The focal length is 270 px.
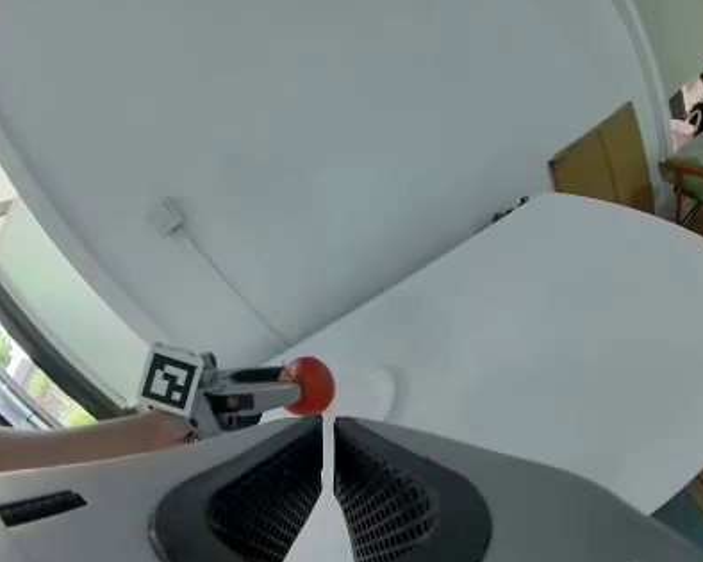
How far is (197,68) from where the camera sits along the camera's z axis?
49.4 centimetres

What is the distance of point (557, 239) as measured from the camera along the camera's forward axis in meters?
0.445

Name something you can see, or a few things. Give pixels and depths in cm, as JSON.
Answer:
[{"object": "apple", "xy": [311, 388], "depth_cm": 31.7}]

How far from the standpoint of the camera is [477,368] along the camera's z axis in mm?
366

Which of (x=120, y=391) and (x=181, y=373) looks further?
(x=120, y=391)

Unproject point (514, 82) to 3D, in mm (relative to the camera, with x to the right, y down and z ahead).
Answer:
(489, -579, 632)

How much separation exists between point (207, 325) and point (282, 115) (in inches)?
24.73

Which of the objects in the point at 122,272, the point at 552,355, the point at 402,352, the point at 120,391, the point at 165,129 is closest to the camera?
the point at 552,355

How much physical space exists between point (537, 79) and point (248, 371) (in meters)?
1.078

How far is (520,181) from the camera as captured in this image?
0.747m

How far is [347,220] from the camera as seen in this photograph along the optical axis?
27.85 inches

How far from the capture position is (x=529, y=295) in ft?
1.315

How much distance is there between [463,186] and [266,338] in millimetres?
736

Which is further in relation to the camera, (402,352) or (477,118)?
(477,118)

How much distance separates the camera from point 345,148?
638 mm

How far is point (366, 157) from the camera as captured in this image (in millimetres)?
655

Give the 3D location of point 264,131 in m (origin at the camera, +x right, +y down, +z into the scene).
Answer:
(-0.206, -0.367, 0.587)

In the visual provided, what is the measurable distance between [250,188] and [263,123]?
0.162 metres
